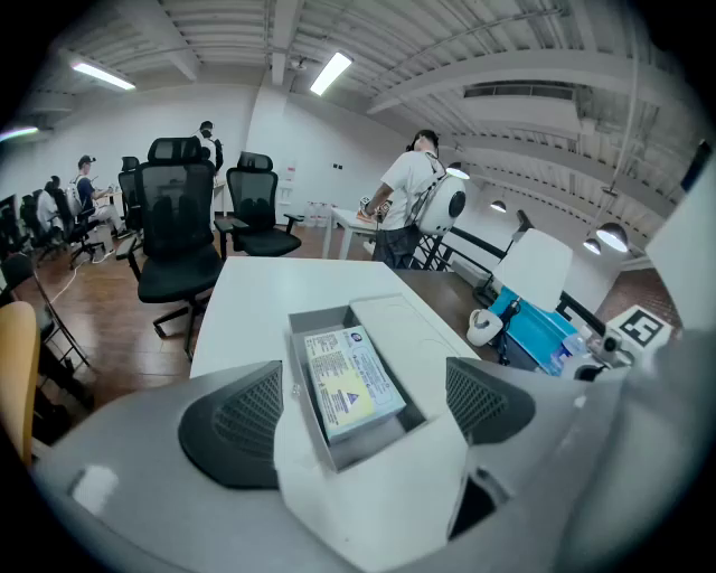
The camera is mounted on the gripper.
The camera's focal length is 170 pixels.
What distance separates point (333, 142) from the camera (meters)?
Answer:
2.64 m
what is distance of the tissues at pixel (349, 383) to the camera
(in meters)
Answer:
0.18 m
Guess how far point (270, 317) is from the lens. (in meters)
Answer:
0.32 m
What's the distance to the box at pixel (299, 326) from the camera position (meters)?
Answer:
0.30 m
